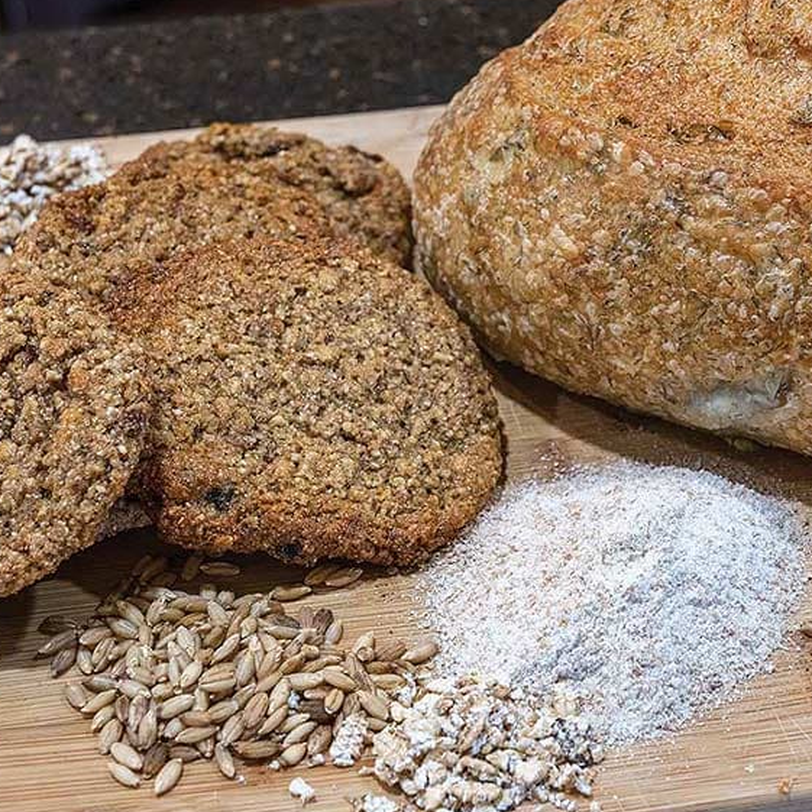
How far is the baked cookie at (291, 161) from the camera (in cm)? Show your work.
Opposite edges: (145, 150), (412, 260)
Actual size ~ 9.1 cm
Size in the image = sqrt((412 - 145)**2 + (260 - 150)**2) = 289 px
Focal length ~ 1350 px
Depth = focal length * actual size / size in the image = 1350 * 9.1 / 289 = 42.5 cm
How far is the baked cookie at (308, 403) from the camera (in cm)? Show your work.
Opposite edges: (139, 465), (506, 465)
Actual size ~ 9.6 cm
Size in the image = 506 - 139 = 367 px
Depth = focal length * actual size / size in the image = 1350 * 9.6 / 367 = 35.3 cm
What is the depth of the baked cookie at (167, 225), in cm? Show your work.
Opposite edges: (8, 269), (293, 188)
Actual size ~ 8.7 cm
Size in the image = sqrt((293 - 8)**2 + (269 - 188)**2) = 296 px
Depth = focal length * actual size / size in the image = 1350 * 8.7 / 296 = 39.7 cm
